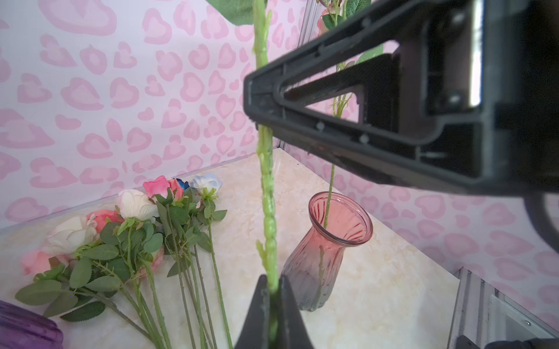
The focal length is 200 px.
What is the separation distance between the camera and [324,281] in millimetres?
343

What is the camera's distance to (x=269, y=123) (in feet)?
0.259

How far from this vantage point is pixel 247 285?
40.7cm

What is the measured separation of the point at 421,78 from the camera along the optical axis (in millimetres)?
65

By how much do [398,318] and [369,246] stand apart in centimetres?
16.5

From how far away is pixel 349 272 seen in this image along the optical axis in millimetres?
474

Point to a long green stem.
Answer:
(265, 181)

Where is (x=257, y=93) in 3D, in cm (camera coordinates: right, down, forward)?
(-0.6, -3.0, 7.9)

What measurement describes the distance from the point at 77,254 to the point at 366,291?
578mm

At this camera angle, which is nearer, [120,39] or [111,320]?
[111,320]

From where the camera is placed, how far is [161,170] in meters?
0.598

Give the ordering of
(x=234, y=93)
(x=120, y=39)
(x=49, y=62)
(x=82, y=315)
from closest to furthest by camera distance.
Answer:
1. (x=82, y=315)
2. (x=49, y=62)
3. (x=120, y=39)
4. (x=234, y=93)

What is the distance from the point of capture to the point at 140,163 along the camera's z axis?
0.546m

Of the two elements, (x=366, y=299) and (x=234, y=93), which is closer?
(x=366, y=299)

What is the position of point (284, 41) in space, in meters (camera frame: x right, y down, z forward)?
(0.040, -0.424, 0.665)

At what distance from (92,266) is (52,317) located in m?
0.079

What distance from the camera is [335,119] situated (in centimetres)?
7.0
